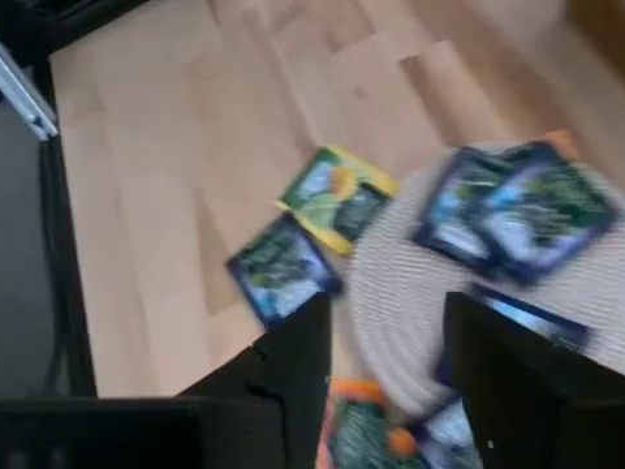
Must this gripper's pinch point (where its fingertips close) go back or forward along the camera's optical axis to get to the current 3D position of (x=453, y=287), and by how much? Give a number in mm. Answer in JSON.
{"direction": "forward", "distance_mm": 159}

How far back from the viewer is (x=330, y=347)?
9.6cm

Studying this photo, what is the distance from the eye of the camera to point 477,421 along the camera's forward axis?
8.2 centimetres

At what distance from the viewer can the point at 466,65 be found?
0.321 metres

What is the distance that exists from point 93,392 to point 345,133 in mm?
276

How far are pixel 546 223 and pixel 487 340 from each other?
204 millimetres

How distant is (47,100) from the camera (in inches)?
18.11

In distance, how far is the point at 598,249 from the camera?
0.799 ft

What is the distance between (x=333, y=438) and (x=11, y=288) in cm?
31.8

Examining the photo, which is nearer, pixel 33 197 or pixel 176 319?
pixel 176 319

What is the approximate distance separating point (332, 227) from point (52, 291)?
0.250 metres

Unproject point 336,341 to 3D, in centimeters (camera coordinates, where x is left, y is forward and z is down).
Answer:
(-1.7, 28.6, 7.3)

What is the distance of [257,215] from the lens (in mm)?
338

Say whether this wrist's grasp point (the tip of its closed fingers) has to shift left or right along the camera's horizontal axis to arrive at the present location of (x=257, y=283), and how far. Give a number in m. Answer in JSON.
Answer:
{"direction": "left", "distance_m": 0.061}

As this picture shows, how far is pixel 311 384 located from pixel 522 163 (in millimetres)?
239

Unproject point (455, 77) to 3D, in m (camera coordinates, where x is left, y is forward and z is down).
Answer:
(-0.112, 0.321, -0.123)

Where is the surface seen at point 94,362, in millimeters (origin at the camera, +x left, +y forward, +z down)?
(167, 343, 99)

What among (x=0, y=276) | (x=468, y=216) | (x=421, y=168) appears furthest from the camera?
(x=0, y=276)

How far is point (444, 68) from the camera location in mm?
326

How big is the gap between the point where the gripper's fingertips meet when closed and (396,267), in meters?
0.179

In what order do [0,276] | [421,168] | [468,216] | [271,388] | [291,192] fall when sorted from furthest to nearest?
[0,276] > [291,192] > [421,168] > [468,216] > [271,388]

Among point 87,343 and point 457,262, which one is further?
point 87,343

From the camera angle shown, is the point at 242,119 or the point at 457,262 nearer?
the point at 457,262

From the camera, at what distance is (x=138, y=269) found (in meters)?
0.358

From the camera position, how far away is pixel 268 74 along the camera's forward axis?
38.0 cm

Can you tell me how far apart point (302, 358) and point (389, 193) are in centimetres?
24.2

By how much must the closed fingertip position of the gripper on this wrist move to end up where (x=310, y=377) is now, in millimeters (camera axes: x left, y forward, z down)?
(22, -32, 7)
